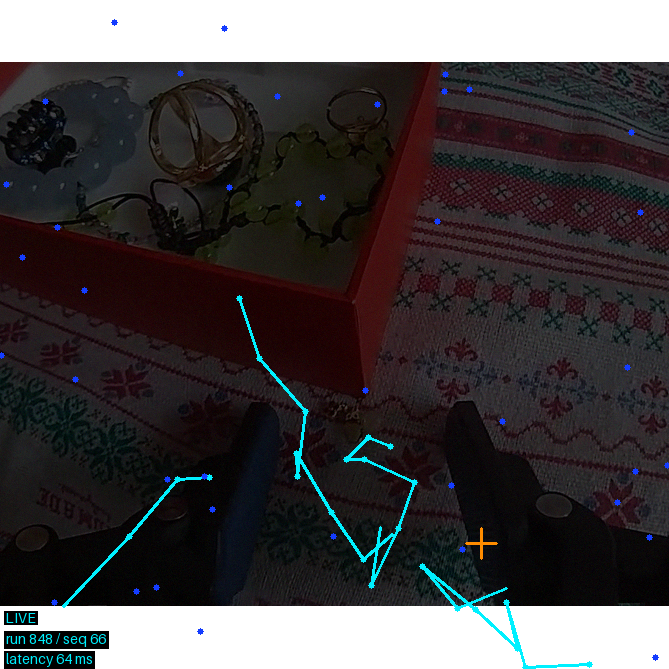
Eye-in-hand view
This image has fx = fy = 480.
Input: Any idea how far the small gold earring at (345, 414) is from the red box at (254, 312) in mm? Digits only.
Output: 44
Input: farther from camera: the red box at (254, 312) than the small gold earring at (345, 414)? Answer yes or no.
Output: no
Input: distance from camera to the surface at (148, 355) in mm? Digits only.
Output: 143
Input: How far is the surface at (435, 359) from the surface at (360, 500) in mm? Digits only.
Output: 45
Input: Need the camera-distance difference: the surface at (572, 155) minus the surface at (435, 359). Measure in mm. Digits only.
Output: 21
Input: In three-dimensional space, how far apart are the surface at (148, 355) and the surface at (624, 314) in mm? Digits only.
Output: 149
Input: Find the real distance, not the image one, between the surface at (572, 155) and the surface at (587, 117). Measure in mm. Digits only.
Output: 22
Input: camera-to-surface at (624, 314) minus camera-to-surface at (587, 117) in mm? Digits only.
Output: -28
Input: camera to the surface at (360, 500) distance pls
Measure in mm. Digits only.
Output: 116
